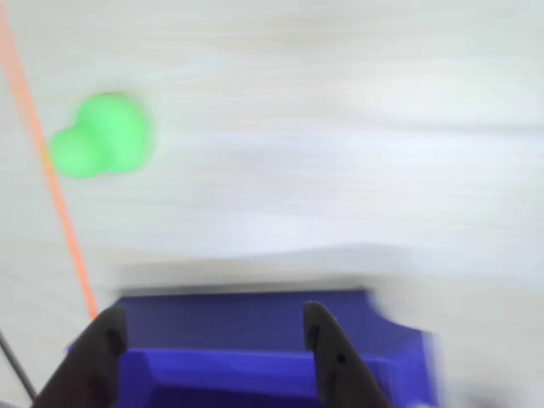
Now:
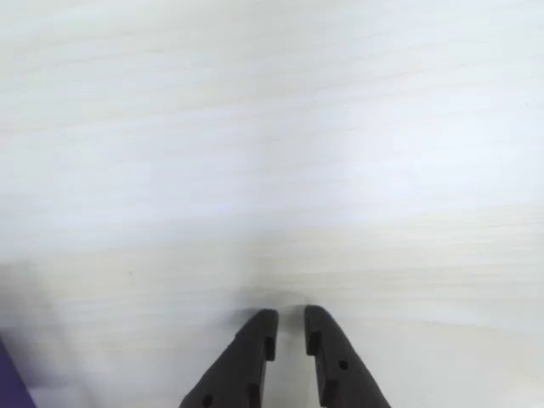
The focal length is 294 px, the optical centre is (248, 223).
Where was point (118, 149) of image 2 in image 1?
[451, 237]
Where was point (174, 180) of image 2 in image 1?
[482, 261]
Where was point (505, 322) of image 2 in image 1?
out of view
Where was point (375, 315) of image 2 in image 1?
out of view
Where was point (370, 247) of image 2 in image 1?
out of view
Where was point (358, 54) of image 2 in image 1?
out of view
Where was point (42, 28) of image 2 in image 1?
[424, 158]
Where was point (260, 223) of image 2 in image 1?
[526, 291]
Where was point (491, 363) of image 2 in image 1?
out of view
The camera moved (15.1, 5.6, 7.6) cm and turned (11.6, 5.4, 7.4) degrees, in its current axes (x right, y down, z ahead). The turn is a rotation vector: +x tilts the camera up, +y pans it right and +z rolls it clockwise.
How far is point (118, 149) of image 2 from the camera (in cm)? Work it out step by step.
Match in image 1: (451, 237)
Lens distortion: small
With the camera's turn undone = (451, 237) rotated by (-11.6, -5.4, -7.4) degrees = (420, 271)
Parallax in x = 420 - 118 = 302 px
Pixels from centre = 420 - 248 = 172 px
Depth = (focal length × move right - pixels from centre × move ahead) / parallax = (294 × 15.1 - 172 × 7.6) / 302 = (4439.4 - 1307.2) / 302 = 3132.2 / 302 = 10.4 cm
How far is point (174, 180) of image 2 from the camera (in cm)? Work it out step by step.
Match in image 1: (482, 261)
Lens distortion: small
With the camera's turn undone = (482, 261) rotated by (-11.6, -5.4, -7.4) degrees = (454, 291)
Parallax in x = 454 - 174 = 280 px
Pixels from centre = 454 - 248 = 206 px
Depth = (focal length × move right - pixels from centre × move ahead) / parallax = (294 × 15.1 - 206 × 7.6) / 280 = (4439.4 - 1565.6) / 280 = 2873.8 / 280 = 10.3 cm
